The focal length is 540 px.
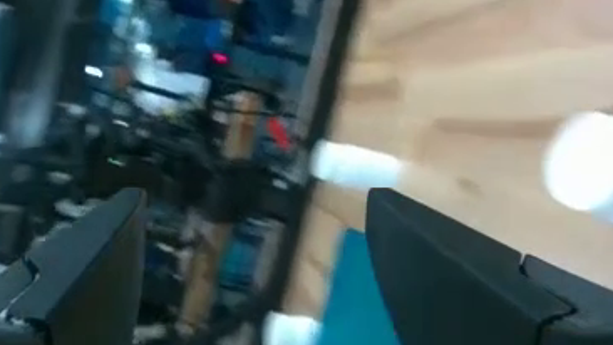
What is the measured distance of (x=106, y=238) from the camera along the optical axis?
0.255 feet

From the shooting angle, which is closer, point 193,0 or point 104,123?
point 104,123

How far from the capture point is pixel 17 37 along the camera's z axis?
4.067 metres

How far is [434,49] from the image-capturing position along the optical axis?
0.518m

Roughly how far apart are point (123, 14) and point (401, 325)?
14.714 ft

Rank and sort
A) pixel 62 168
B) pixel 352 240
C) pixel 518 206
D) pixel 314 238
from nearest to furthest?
pixel 518 206 < pixel 352 240 < pixel 62 168 < pixel 314 238

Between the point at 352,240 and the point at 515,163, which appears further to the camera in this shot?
the point at 352,240

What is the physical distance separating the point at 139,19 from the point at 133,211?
14.576ft

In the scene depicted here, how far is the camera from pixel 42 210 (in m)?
0.571

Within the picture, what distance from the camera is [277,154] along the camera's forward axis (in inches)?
32.25

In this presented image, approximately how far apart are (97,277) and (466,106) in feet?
1.324

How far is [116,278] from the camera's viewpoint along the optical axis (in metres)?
0.080

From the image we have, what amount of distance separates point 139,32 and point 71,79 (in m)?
0.687

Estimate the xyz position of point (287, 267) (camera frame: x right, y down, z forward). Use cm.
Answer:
(-3.0, 13.0, 78.1)

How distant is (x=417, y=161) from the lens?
500 mm

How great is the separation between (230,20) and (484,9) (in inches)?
158.59

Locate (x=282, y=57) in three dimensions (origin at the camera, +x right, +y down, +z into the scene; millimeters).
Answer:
(-204, -924, 4349)

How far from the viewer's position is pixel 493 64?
41.8 centimetres

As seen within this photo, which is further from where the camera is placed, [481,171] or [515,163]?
[481,171]

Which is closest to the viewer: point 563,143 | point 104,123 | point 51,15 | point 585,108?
point 563,143

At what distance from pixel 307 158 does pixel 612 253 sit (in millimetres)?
517

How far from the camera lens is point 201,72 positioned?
431.4cm

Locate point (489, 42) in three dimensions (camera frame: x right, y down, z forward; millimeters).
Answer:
(136, -99, 429)
